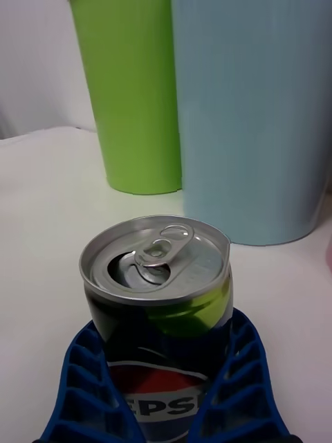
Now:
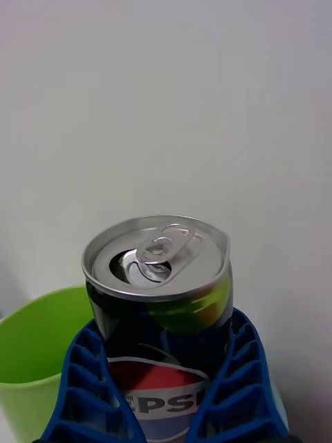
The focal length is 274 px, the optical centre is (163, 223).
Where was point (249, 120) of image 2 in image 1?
out of view
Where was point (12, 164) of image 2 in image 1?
out of view
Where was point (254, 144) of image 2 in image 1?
out of view
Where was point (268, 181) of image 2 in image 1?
out of view
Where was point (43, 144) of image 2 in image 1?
out of view
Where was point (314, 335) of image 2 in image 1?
out of view
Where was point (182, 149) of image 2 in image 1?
out of view
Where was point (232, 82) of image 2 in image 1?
out of view
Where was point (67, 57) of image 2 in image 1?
out of view
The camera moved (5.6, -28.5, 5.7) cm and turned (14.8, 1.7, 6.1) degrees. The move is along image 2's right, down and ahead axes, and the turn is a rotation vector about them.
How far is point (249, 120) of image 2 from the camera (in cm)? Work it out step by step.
Match in image 1: out of view, so can't triangulate
Depth by eye ≈ 20.0 cm
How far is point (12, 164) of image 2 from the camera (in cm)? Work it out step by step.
Match in image 1: out of view, so can't triangulate
Depth by eye ≈ 49.4 cm
